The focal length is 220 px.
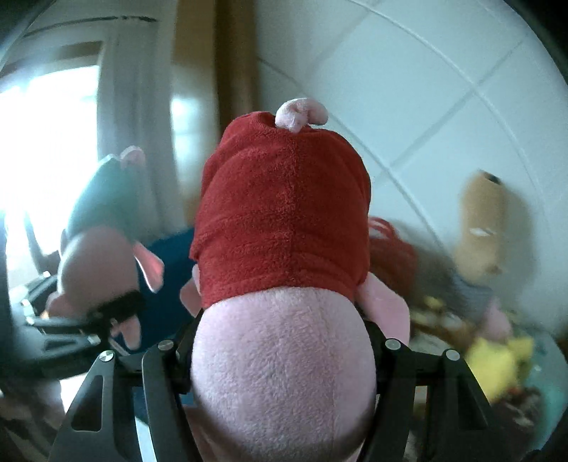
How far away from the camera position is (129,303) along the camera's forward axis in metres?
0.122

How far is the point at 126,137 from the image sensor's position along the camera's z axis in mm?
990

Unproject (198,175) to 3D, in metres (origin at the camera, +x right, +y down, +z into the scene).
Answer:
(-0.325, -0.264, 0.800)

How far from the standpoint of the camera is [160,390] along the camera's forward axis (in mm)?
54

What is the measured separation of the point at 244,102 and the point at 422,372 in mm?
795

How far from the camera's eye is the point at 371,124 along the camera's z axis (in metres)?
0.552

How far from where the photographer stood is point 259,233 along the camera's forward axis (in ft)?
0.311

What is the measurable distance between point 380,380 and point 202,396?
0.070 meters

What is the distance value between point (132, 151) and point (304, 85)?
668mm

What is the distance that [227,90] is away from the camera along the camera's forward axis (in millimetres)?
639

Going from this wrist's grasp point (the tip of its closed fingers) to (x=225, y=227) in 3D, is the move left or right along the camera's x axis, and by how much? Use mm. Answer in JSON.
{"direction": "left", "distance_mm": 27}

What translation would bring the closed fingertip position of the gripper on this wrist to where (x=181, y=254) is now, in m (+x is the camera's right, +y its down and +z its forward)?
(-0.285, 0.001, 0.453)

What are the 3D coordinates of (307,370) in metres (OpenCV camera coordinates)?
(0.009, 0.042, 0.062)

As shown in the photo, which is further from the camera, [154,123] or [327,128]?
[154,123]

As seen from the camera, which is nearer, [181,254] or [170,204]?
[181,254]

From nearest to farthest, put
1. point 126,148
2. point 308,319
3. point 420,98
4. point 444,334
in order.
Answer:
point 308,319 < point 444,334 < point 420,98 < point 126,148

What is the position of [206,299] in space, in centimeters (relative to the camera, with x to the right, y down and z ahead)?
(-3.4, 2.6, 9.4)

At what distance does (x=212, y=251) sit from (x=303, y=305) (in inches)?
2.01

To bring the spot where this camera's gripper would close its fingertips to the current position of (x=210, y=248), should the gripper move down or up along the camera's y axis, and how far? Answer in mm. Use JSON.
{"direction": "up", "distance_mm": 33}

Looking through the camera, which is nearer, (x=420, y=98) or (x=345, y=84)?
(x=420, y=98)

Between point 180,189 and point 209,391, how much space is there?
0.984 metres

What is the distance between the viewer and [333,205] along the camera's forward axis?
0.343 ft

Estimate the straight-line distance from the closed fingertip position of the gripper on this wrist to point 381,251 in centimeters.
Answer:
51.6

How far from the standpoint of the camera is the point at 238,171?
0.109 metres

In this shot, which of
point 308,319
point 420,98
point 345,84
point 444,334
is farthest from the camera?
point 345,84

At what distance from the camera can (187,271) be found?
603mm

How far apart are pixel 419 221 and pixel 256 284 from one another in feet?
2.180
